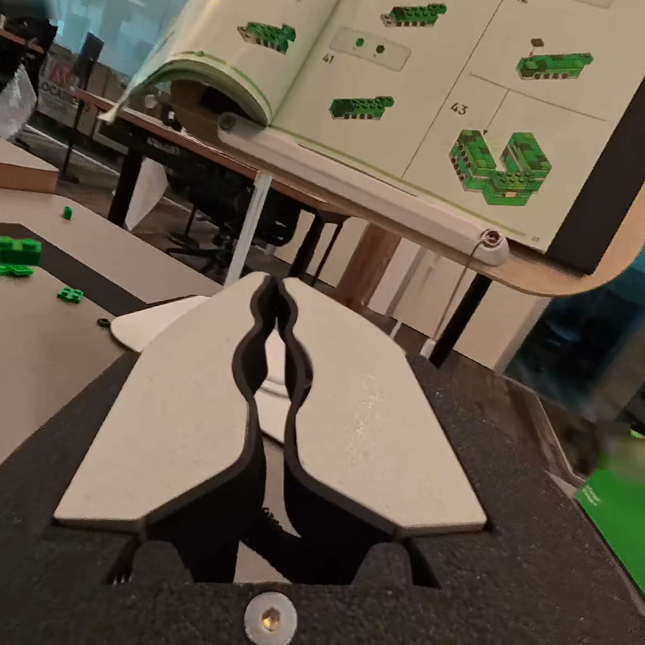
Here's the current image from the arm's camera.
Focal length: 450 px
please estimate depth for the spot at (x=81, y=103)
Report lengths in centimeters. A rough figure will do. about 311 cm
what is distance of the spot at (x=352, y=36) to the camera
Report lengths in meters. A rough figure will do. about 0.30 m
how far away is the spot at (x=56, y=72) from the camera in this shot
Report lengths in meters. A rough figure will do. about 4.56 m
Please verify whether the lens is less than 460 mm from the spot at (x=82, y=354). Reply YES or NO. YES
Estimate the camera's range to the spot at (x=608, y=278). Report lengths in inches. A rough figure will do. about 11 in
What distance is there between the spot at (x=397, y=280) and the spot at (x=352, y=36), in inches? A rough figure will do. about 137 in
